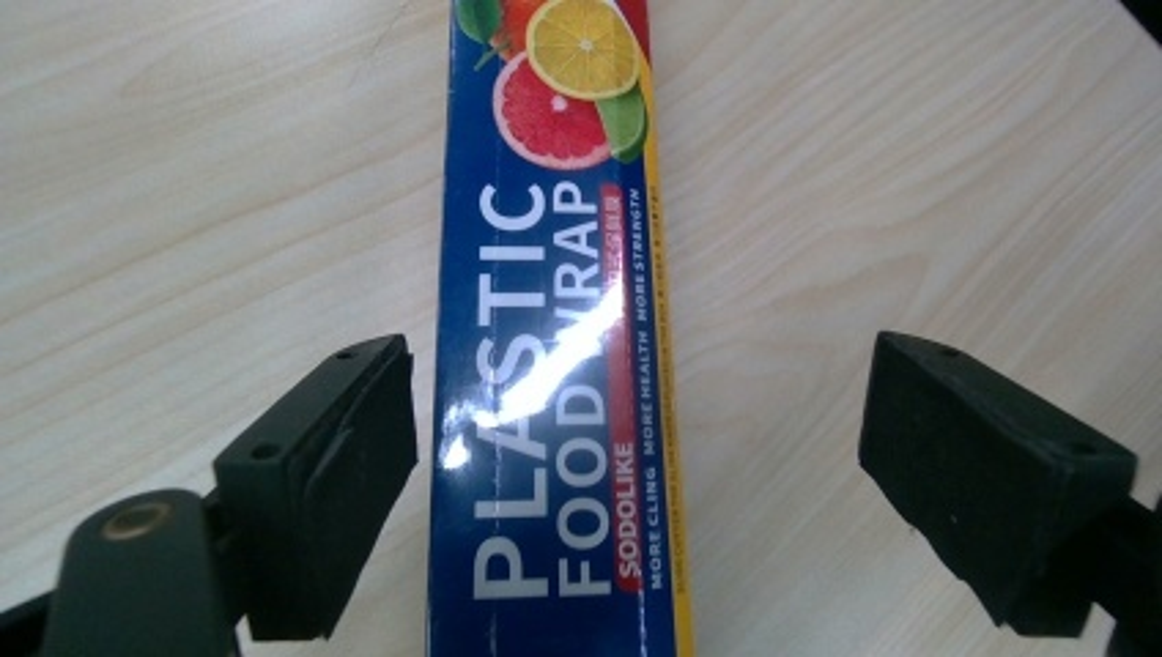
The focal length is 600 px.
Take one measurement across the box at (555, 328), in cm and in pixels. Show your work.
Real size ≈ 4.7 cm
Edge pixels: (439, 328), (667, 328)
Apparent size = 667 − 439 = 228 px
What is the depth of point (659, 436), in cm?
12.0
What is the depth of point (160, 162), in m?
0.170
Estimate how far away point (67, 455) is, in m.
0.147
